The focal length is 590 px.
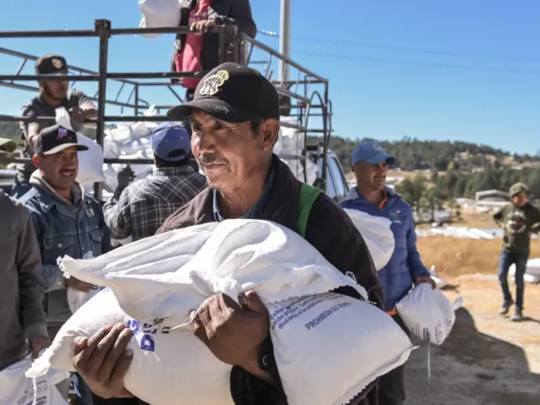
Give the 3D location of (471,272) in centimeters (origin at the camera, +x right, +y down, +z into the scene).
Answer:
(393, 137, 1145)

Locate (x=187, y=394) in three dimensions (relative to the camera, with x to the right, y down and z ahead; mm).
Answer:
(-194, 450, 1382)

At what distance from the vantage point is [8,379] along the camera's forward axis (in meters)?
2.35

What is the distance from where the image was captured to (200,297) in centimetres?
135

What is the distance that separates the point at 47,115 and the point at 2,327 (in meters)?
2.39

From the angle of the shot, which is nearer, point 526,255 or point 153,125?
point 153,125

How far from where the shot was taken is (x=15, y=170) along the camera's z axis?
571cm

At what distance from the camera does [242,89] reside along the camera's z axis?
148 cm

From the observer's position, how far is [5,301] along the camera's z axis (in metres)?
2.58

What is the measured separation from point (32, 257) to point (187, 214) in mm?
1316

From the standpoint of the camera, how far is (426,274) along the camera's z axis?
3873 millimetres

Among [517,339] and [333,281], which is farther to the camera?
[517,339]

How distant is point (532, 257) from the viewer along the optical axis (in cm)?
1219

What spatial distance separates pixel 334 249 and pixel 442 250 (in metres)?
12.0

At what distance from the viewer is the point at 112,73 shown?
13.4ft

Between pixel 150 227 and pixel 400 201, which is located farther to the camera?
pixel 400 201

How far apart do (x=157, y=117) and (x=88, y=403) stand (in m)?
1.81

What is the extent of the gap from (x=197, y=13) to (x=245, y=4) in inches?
14.8

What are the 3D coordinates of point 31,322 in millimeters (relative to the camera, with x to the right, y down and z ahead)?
(-1084, 544, 2674)

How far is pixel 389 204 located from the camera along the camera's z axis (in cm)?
387

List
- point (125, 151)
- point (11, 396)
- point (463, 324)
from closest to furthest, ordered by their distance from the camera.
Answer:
point (11, 396), point (125, 151), point (463, 324)

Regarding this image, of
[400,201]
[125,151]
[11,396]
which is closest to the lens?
[11,396]

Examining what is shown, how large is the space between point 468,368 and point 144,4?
4407mm
